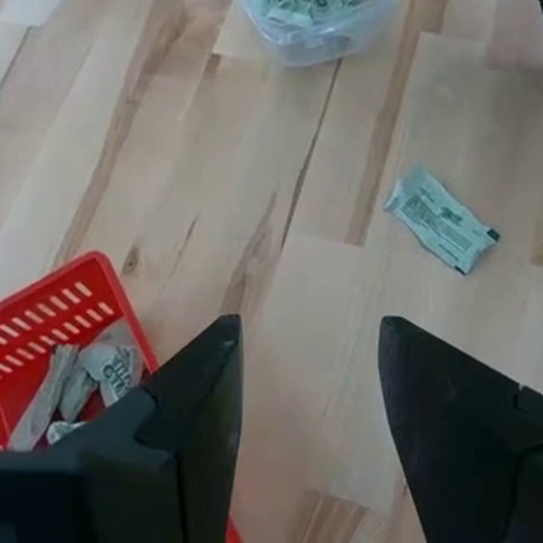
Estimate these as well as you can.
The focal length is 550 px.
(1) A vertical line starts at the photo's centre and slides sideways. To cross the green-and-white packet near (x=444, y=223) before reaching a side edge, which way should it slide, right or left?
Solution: Right
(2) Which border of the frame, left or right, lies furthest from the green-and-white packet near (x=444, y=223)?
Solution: Left
